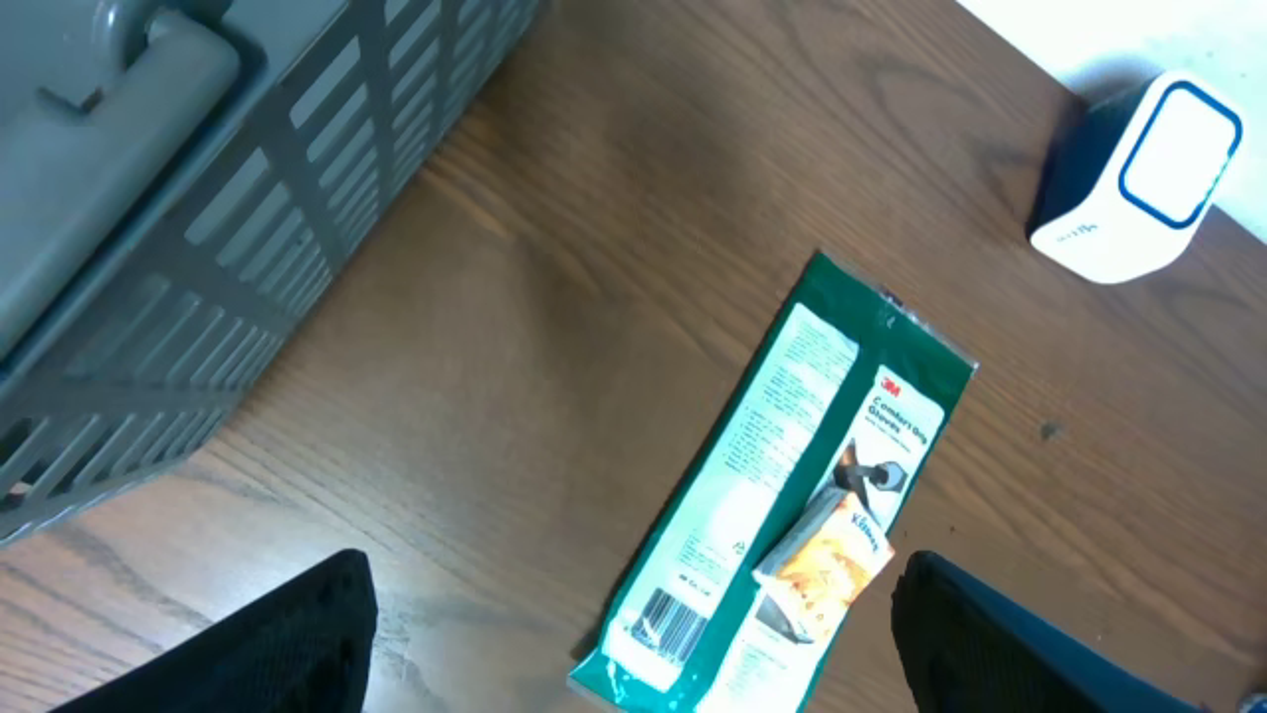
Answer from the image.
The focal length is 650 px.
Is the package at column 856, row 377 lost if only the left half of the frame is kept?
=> yes
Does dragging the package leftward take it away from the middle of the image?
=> no
